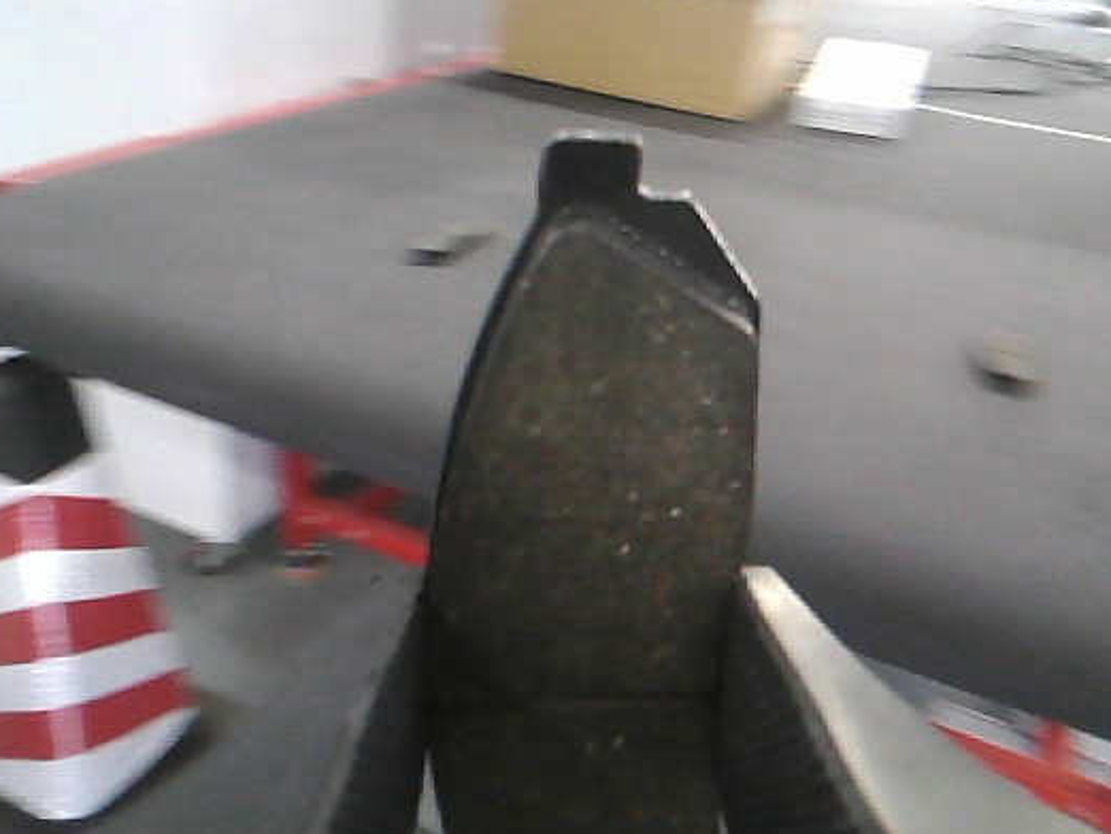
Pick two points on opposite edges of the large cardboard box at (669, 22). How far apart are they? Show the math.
True span ≈ 49.7 cm
Opposite edges: (503, 0), (805, 40)
Span in the image = √((805 − 503)² + (40 − 0)²) = 305 px
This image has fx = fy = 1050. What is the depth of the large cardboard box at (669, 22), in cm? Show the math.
Distance = focal length × true span / span in the image = 1050 × 49.7 / 305 = 171.1 cm
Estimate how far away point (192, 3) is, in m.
1.34
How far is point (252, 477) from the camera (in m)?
1.77
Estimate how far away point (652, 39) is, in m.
1.61
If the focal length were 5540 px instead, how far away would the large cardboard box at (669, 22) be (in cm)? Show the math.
Distance = focal length × true span / span in the image = 5540 × 49.7 / 305 = 902.7 cm
